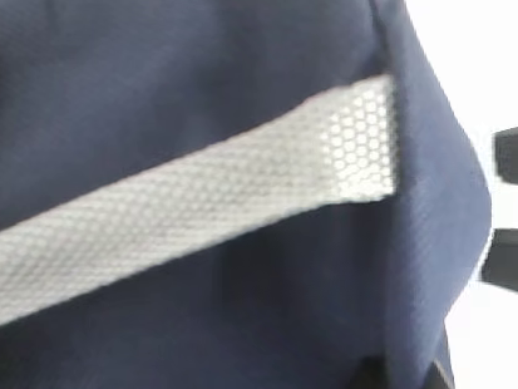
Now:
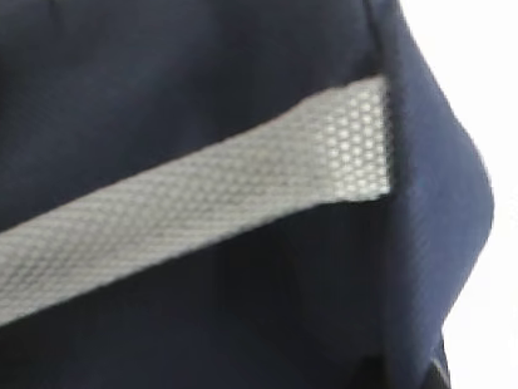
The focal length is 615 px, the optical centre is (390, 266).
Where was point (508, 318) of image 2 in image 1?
[507, 319]
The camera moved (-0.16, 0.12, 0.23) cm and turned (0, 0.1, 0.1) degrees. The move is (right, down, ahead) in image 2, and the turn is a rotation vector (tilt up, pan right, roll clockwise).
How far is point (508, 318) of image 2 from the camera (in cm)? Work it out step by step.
In image 1: (507, 319)
Lens distortion: small
With the camera's turn undone = (507, 319) rotated by (0, -0.1, -0.1) degrees = (506, 319)
Disparity in x = 506 - 508 = -2 px, too small to triangulate
Estimated depth ~ 56.9 cm
